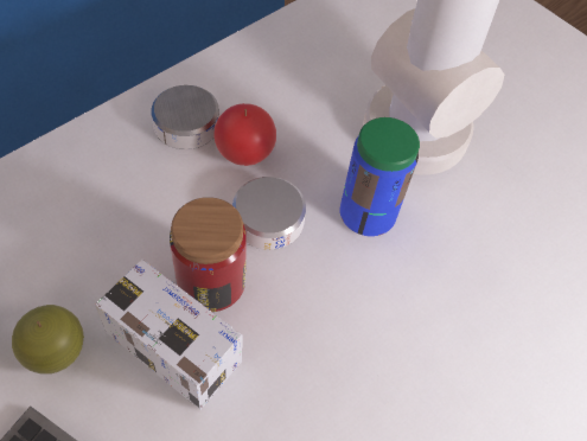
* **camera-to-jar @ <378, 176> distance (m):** 0.698
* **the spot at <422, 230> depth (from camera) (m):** 0.813
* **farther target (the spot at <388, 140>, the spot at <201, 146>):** spot at <201, 146>
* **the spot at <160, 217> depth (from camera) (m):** 0.798
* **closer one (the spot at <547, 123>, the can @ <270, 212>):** can @ <270, 212>
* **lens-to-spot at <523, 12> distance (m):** 1.040
